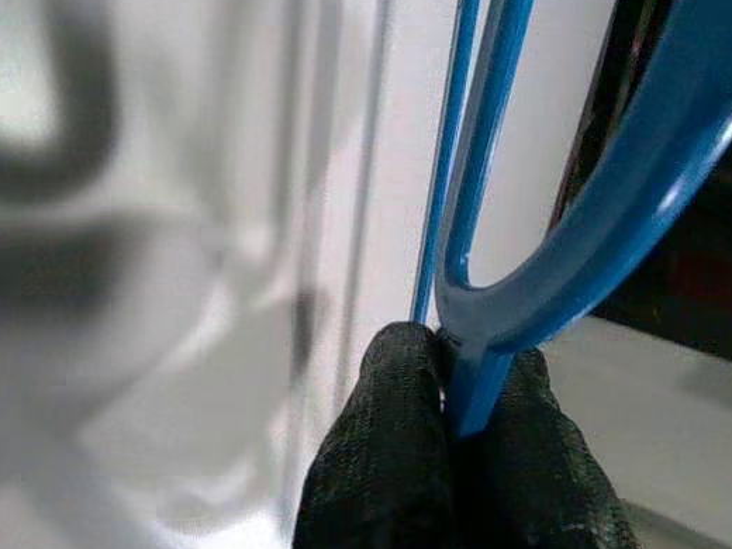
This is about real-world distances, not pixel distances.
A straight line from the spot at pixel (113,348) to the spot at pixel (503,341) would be 59 millimeters long.
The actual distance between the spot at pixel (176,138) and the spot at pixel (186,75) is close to 10 millimeters.
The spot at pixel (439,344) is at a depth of 84 millimeters.
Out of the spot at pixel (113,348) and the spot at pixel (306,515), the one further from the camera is the spot at pixel (113,348).
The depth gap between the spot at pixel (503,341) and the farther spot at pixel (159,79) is 20 millimeters.
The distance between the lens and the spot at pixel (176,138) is 89 millimeters.
